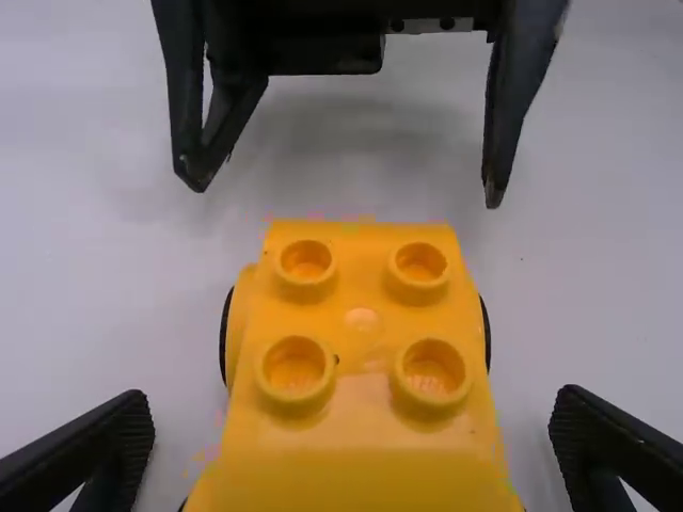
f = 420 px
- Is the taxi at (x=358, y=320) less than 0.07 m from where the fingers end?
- Yes.
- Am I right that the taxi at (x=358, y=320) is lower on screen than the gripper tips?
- No.
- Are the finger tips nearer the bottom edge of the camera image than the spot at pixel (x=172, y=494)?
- No.
